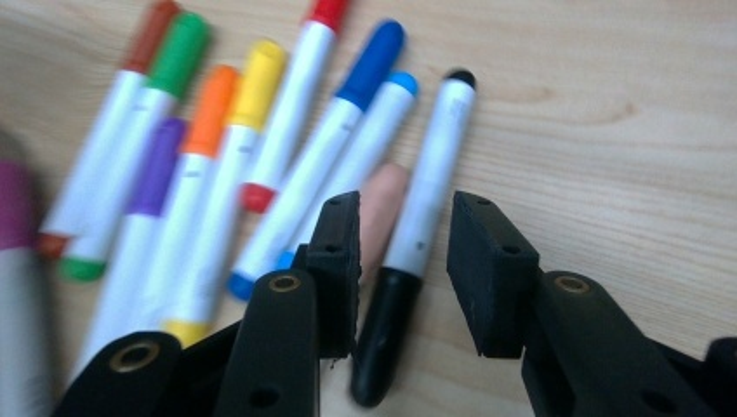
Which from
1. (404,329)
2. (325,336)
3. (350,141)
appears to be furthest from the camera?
(350,141)

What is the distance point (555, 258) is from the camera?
143 mm

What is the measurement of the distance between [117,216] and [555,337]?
170 mm

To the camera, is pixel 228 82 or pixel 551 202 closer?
pixel 551 202

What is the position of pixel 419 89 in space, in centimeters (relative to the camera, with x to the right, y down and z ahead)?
(2.4, -5.4, 17.2)

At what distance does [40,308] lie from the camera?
0.501 feet

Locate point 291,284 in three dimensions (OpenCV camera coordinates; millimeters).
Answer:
(-15, 15, 73)

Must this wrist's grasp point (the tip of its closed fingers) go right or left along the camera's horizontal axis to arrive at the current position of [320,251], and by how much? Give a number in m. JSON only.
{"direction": "left", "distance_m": 0.018}

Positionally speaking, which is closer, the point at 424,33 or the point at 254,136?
the point at 254,136

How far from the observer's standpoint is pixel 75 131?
0.19 meters

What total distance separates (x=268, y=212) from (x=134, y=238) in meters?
0.06

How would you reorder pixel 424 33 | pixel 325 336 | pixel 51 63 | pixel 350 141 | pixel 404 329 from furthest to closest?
pixel 51 63, pixel 424 33, pixel 350 141, pixel 404 329, pixel 325 336

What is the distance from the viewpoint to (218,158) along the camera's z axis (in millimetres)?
160

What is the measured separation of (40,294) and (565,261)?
0.21 m

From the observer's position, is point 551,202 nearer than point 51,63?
Yes

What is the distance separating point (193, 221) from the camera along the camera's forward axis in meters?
0.15

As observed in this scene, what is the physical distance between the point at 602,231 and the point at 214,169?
157 millimetres

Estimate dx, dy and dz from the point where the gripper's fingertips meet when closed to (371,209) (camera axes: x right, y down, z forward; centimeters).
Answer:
(-0.8, -0.6, 3.0)

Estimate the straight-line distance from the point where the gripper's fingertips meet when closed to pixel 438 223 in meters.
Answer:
0.04

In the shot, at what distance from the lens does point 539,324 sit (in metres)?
0.07

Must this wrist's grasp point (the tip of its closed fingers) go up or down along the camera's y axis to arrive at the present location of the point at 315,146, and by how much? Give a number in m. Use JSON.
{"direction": "up", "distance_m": 0.032}

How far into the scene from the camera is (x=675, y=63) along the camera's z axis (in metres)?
0.16

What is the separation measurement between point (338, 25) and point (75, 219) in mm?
145

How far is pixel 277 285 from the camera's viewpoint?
73 mm

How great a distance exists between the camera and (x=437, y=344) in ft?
0.46

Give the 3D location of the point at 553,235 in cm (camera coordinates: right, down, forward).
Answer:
(7.2, 1.1, 14.5)

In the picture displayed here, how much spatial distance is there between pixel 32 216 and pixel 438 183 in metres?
0.18
